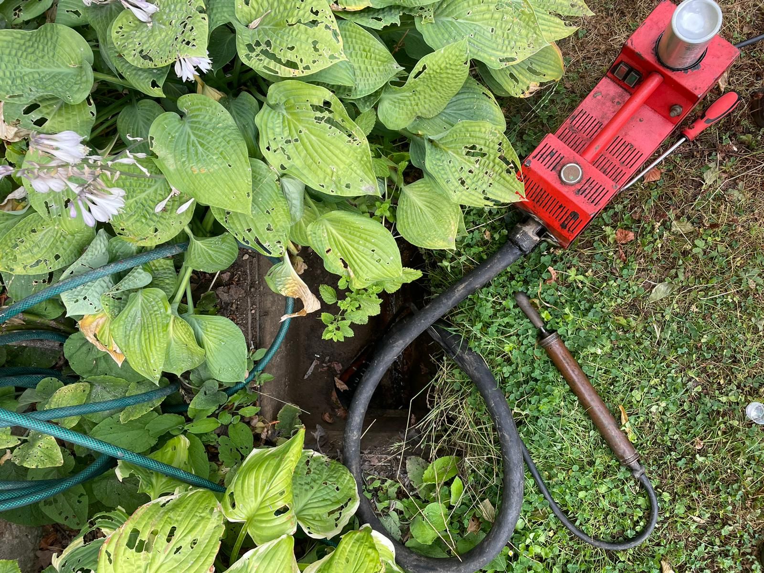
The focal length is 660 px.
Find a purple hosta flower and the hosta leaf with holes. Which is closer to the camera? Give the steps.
Purple hosta flower: at (60, 146), depth: about 74.3 cm
Hosta leaf with holes: at (204, 153), depth: about 88.7 cm
Compare the depths: 74.3 < 88.7
Closer to the camera: purple hosta flower
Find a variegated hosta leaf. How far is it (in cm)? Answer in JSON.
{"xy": [315, 139], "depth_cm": 91.6}
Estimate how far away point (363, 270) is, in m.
1.045
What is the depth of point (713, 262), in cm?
132.7
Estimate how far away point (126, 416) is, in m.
1.123
